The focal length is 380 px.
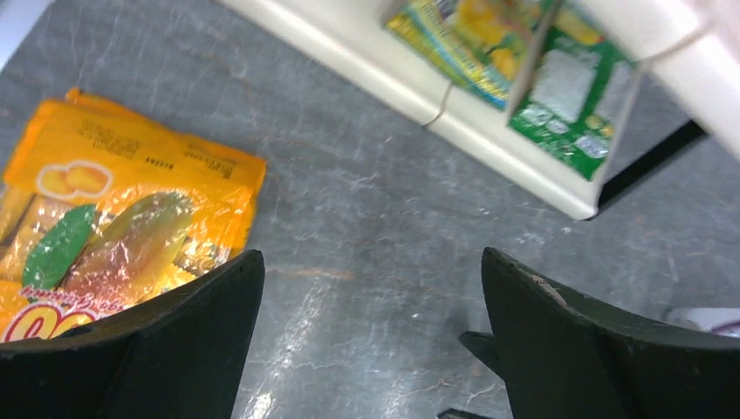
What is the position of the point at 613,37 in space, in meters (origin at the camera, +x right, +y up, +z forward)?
(0.107, 0.078, 0.169)

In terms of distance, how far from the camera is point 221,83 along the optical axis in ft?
0.974

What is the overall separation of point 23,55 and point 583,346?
1.156ft

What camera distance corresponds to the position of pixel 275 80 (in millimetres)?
313

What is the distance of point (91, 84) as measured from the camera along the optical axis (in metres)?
0.265

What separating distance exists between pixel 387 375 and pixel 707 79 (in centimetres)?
32.8

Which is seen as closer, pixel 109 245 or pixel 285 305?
pixel 109 245

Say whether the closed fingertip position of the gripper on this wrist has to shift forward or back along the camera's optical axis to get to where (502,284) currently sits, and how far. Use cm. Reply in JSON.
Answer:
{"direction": "back", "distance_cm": 2.5}

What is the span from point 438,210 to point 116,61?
0.295 metres

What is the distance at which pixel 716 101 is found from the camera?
0.181 meters

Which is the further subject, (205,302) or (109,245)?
(109,245)

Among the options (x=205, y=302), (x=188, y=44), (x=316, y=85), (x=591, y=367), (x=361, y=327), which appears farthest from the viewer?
(x=361, y=327)

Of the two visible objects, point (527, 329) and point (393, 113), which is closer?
point (527, 329)

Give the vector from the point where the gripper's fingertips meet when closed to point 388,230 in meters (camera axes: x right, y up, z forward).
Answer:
(0.014, -0.001, 0.212)

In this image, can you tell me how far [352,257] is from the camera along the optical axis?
348 mm

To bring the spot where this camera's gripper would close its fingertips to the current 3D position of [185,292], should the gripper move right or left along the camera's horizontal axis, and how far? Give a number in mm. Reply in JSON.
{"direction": "left", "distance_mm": 48}

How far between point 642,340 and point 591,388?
0.74 inches

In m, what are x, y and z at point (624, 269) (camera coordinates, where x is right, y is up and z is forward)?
(0.331, -0.078, 0.498)

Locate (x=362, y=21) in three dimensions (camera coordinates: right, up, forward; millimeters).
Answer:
(-11, 157, 311)

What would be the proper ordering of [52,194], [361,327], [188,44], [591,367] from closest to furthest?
[591,367] < [52,194] < [188,44] < [361,327]

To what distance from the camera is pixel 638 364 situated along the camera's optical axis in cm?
6.0

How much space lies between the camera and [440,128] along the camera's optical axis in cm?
35.8

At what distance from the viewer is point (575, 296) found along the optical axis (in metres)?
0.096

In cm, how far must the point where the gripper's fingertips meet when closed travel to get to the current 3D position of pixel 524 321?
6.3

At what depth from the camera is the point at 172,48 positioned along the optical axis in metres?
0.283

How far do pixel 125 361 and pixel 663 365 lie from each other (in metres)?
0.088
